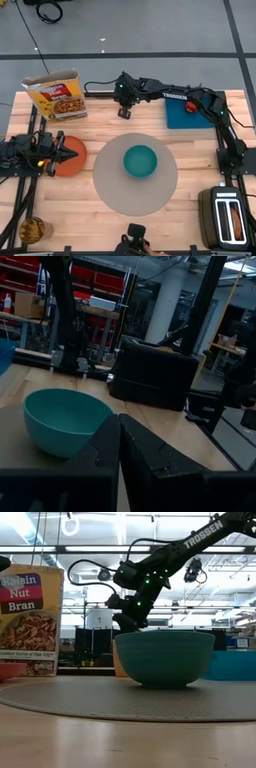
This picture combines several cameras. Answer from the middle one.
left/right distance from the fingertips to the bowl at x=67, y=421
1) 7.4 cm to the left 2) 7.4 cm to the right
1)
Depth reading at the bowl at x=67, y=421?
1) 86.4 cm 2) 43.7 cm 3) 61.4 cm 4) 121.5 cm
2)
